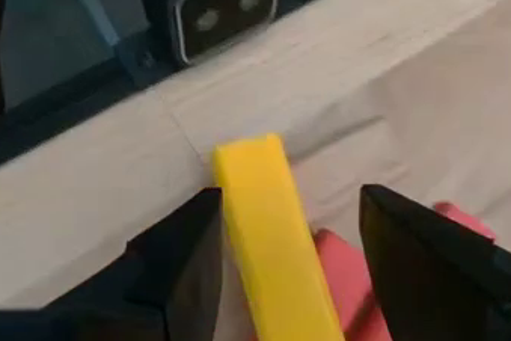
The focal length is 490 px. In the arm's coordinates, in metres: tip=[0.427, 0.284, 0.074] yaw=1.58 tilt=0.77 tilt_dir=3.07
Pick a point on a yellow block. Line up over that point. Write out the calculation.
Yellow block: pixel (276, 255)
Spot straight below the gripper: (268, 238)
Offset right in the image ≈ 0.002 m
Offset up in the image ≈ -0.005 m
Image right, in the arm's axes = (cos(yaw), sin(yaw)) = (cos(1.58), sin(1.58)) = (-0.009, 1.000)
Image up, in the arm's axes = (-sin(yaw), cos(yaw)) = (-1.000, -0.009)
Move = offset right · image right + offset up · image up = 0.002 · (-0.009, 1.000) + (-0.005) · (-1.000, -0.009) = (0.005, 0.002) m
New position = tip + move = (0.427, 0.284) + (0.005, 0.002) = (0.432, 0.286) m
Distance to move = √(0.005² + 0.002²) = 0.005 m
Lined up before moving (within 0.02 m)? 0.005 < 0.02, so yes
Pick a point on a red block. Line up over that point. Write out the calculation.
Red block: pixel (361, 296)
Spot straight below the gripper: (268, 238)
Offset right in the image ≈ 0.032 m
Offset up in the image ≈ -0.015 m
Image right, in the arm's axes = (cos(yaw), sin(yaw)) = (cos(1.58), sin(1.58)) = (-0.009, 1.000)
Image up, in the arm's axes = (-sin(yaw), cos(yaw)) = (-1.000, -0.009)
Move = offset right · image right + offset up · image up = 0.032 · (-0.009, 1.000) + (-0.015) · (-1.000, -0.009) = (0.015, 0.032) m
New position = tip + move = (0.427, 0.284) + (0.015, 0.032) = (0.442, 0.316) m
Distance to move = √(0.015² + 0.032²) = 0.035 m
Lined up before moving (within 0.02 m)? 0.035 ≥ 0.02, so no
